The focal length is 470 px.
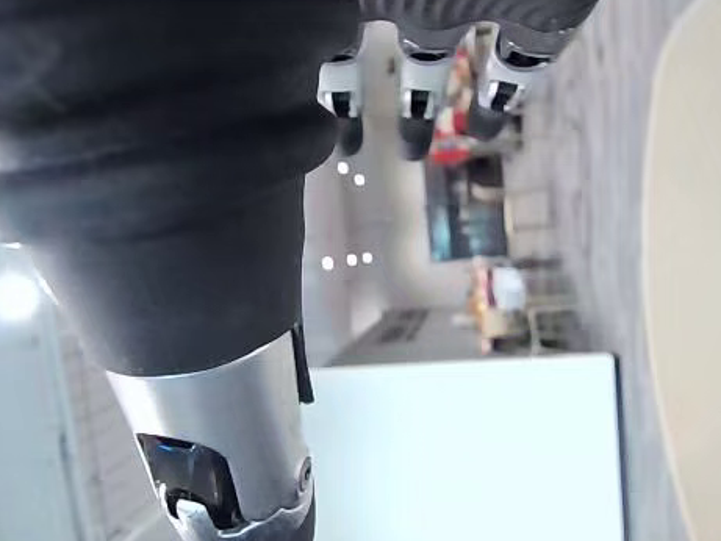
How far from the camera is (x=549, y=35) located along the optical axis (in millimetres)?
104

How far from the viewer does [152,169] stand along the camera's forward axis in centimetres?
5.1

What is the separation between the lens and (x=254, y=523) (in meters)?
0.077

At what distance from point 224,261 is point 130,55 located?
0.024 metres

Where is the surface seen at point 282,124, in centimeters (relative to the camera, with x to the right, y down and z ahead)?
(-1.0, -1.8, 5.8)

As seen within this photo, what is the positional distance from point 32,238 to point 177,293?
1.7 cm

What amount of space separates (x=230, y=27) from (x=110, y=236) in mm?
27

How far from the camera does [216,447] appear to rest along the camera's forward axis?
0.228ft

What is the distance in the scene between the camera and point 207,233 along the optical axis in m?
0.057

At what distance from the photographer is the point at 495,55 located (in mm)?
132

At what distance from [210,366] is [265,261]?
1.6 centimetres

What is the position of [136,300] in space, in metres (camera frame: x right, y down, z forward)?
(-0.027, 0.004, 0.059)

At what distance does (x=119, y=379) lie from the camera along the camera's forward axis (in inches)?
2.62

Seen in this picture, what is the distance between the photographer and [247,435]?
71 millimetres

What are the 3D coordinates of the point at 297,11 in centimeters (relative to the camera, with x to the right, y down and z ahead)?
(-0.7, -3.0, 5.4)

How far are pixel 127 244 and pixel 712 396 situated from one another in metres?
0.298

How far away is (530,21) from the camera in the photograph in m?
0.097
